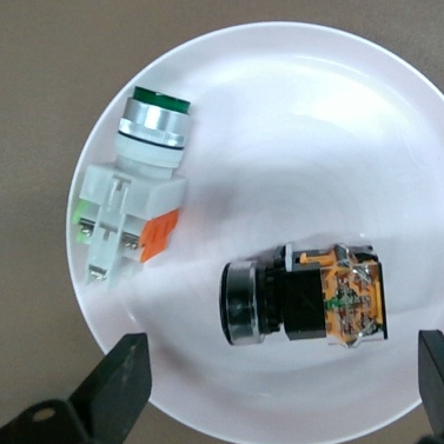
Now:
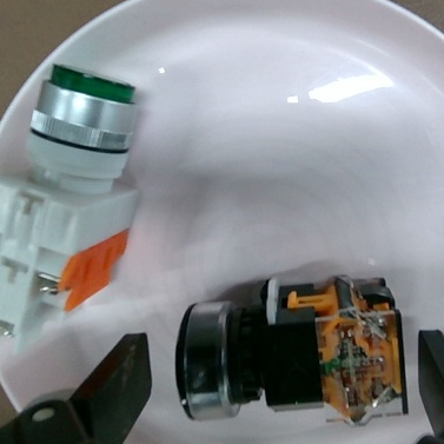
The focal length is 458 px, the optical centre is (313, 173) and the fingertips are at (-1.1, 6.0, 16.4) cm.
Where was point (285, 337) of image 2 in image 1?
[298, 280]
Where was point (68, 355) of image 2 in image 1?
[132, 305]
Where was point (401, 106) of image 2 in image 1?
[383, 117]
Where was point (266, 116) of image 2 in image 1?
[284, 124]
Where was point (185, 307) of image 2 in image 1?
[223, 265]
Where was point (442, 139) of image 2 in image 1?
[414, 141]
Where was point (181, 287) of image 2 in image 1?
[218, 253]
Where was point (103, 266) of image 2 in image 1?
[163, 234]
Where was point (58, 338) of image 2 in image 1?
[125, 293]
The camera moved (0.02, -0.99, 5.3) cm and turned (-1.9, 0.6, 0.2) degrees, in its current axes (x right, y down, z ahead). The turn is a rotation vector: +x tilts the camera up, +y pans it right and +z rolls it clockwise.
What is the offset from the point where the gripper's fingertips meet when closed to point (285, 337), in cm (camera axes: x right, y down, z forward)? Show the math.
Match in image 1: (298, 280)
Lens distortion: small
Corrected for the turn = (298, 280) rotated by (1.9, -0.6, -0.2) degrees = (294, 264)
Disparity in y = 264 - 337 = -73 px
Pixels from centre = 264 - 173 = 91 px
Depth = (focal length · move down - pixels from centre · move ahead) / disparity = (458 · (-0.99) - 91 · 5.3) / (-73) = (-453.42 - 482.3) / (-73) = -935.72 / (-73) = 12.8 cm
Right of the camera = (x - centre x) · depth / focal length = (285 - 313) · 12.8 / 458 = -0.8 cm
Down from the camera = (y - centre y) · depth / focal length = (337 - 173) · 12.8 / 458 = 4.6 cm
Offset = (right, down, depth) - fingertips = (-0.8, 4.6, 12.8) - (-1.1, 6.0, 16.4) = (0.3, -1.4, -3.6) cm
Is that point where the fingertips would close? maybe
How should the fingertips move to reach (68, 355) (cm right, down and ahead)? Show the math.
Match in image 1: (132, 305)
Lens distortion: small
Corrected for the turn = (132, 305) rotated by (1.9, -0.6, -0.2) degrees = (129, 290)
Disparity in y = 290 - 355 = -65 px
Pixels from centre = 290 - 173 = 117 px
Depth = (focal length · move down - pixels from centre · move ahead) / disparity = (458 · (-0.99) - 117 · 5.3) / (-65) = (-453.42 - 620.1) / (-65) = -1073.52 / (-65) = 16.5 cm
Right of the camera = (x - centre x) · depth / focal length = (68 - 313) · 16.5 / 458 = -8.8 cm
Down from the camera = (y - centre y) · depth / focal length = (355 - 173) · 16.5 / 458 = 6.6 cm
Offset = (right, down, depth) - fingertips = (-8.8, 6.6, 16.5) - (-1.1, 6.0, 16.4) = (-7.7, 0.6, 0.1) cm
Is that point where the fingertips would close? no
